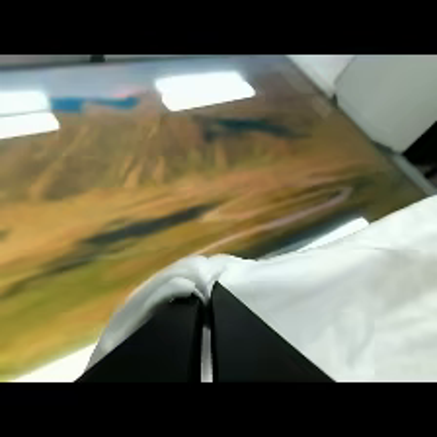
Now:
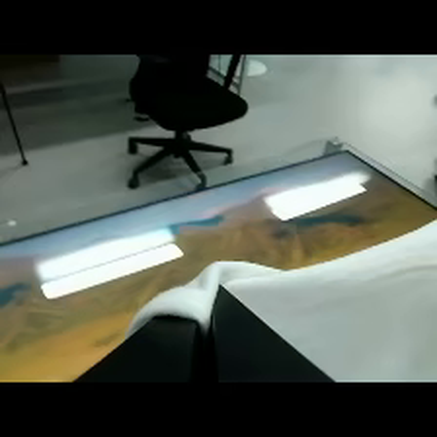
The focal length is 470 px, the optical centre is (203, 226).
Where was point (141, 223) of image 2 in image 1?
[32, 88]
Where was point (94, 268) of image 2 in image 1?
out of view
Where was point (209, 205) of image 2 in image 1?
[121, 82]
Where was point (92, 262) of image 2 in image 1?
out of view
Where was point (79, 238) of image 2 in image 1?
out of view
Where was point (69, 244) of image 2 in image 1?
out of view
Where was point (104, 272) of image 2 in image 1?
out of view
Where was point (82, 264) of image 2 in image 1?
out of view
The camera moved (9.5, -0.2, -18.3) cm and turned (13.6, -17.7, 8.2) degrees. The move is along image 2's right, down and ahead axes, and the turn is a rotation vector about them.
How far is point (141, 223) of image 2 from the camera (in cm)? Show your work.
Same point in image 1: (32, 88)
Lens distortion: small
Without the rotation = (32, 88) rotated by (-13.6, 17.7, -8.2) degrees = (179, 222)
Shift in x = 179 - 141 = 38 px
Pixels from centre = 179 - 203 = -24 px
Depth = (focal length × move right - pixels from centre × move ahead) / shift = (470 × 9.5 - (-24) × (-18.3)) / 38 = (4465 - 439.2) / 38 = 4025.8 / 38 = 105.9 cm
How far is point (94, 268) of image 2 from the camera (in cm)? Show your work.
Same point in image 1: out of view, so can't triangulate
Estimated depth ≈ 95.4 cm
